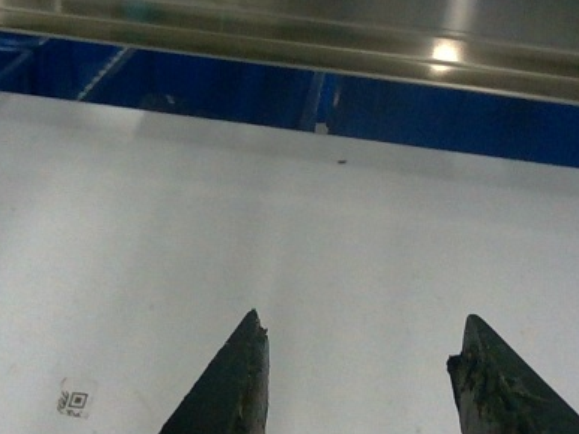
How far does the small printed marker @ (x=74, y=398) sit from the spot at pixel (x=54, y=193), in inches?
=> Close to 6.1 inches.
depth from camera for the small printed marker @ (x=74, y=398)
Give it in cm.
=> Estimated at 31.2 centimeters.
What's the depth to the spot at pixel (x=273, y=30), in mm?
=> 368 millimeters or so.
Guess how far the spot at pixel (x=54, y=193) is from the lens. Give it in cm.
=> Close to 41.2 centimeters.
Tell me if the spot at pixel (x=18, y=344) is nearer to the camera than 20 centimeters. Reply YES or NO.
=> NO.
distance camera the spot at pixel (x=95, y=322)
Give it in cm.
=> Somewhere near 34.4 centimeters.
